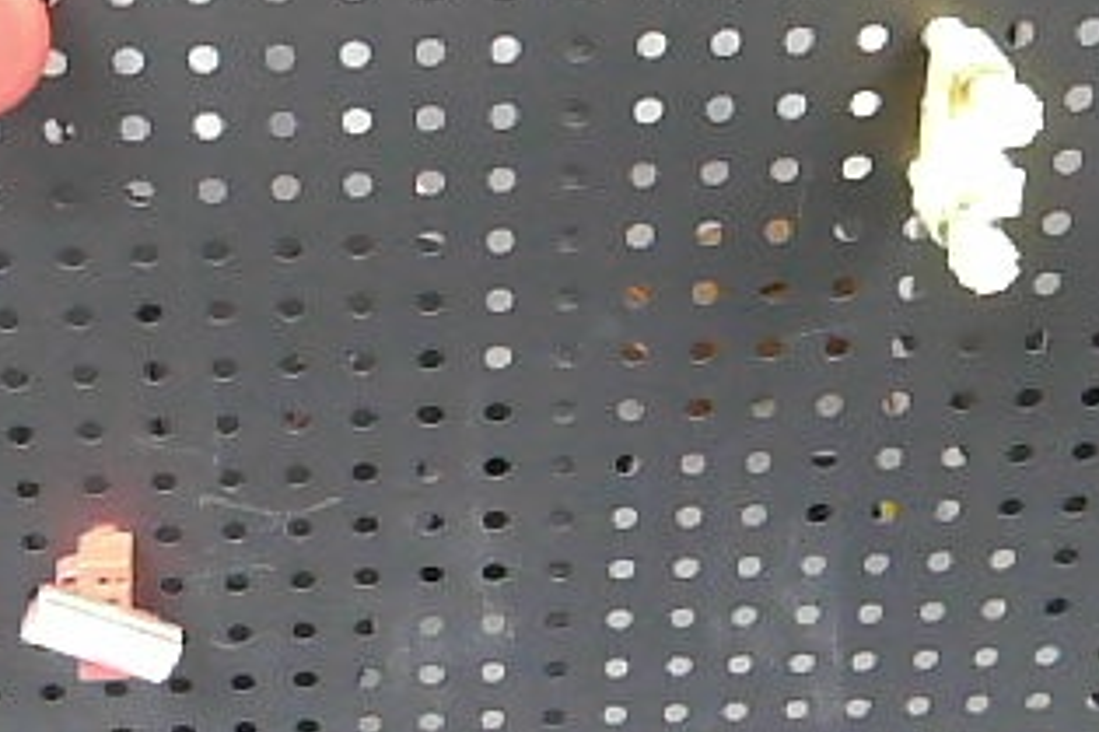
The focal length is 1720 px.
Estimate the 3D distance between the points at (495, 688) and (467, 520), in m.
0.06
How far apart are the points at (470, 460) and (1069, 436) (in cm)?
14.6
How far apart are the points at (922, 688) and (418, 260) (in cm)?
18.6
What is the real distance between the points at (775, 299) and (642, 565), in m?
0.08
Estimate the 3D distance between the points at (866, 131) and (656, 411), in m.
0.08
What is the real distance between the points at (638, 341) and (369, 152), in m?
0.08
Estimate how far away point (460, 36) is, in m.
0.36
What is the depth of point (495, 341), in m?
0.40
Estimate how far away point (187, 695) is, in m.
0.44
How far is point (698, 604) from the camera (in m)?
0.43
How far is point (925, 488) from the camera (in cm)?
42.2
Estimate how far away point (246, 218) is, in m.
0.38
